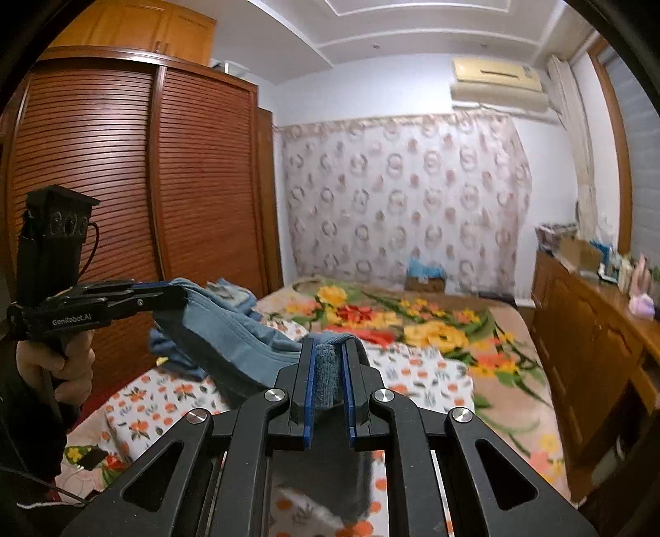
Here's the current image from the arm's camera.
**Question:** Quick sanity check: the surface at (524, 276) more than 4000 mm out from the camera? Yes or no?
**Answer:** no

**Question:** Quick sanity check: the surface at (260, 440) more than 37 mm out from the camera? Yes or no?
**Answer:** yes

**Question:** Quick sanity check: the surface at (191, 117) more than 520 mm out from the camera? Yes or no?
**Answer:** yes

